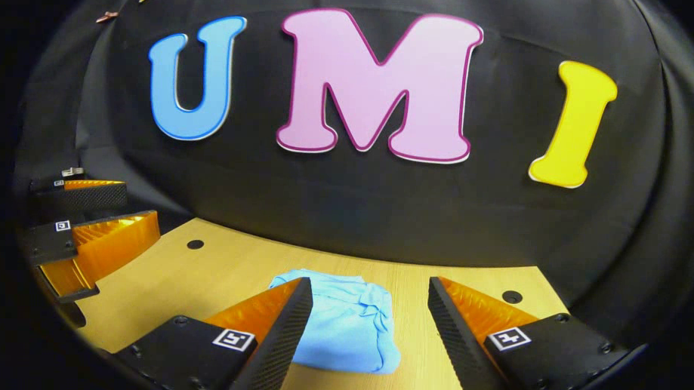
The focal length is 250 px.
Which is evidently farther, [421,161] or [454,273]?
[454,273]

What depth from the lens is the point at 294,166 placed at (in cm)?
48.7

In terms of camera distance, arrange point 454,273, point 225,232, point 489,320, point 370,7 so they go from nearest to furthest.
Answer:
point 489,320 → point 370,7 → point 454,273 → point 225,232

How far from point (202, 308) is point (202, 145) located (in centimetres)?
42.8

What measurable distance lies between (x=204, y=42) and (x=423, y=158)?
1.832ft

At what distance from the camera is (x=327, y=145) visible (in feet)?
1.446

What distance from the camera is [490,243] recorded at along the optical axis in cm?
49.5

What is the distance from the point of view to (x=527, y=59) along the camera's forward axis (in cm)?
27.2

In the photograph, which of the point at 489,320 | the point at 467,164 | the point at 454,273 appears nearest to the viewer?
the point at 489,320

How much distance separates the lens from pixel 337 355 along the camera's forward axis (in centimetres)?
31.4

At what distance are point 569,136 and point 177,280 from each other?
942 millimetres

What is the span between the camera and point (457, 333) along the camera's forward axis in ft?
0.278

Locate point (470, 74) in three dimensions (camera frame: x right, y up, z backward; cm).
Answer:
(20.4, 22.7, -31.8)

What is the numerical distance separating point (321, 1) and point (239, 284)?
0.682 metres

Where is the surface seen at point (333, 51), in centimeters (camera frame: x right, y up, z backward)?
(-2.9, 27.5, -34.5)

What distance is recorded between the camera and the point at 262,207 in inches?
23.22

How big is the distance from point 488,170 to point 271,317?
0.444m

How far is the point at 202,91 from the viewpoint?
42.7 cm

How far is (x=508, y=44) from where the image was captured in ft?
0.879

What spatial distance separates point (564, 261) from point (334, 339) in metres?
0.634

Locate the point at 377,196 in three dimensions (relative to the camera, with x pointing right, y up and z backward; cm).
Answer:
(6.2, -0.4, -48.6)

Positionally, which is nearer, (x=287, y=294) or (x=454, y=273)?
(x=287, y=294)

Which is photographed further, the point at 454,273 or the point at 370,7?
the point at 454,273
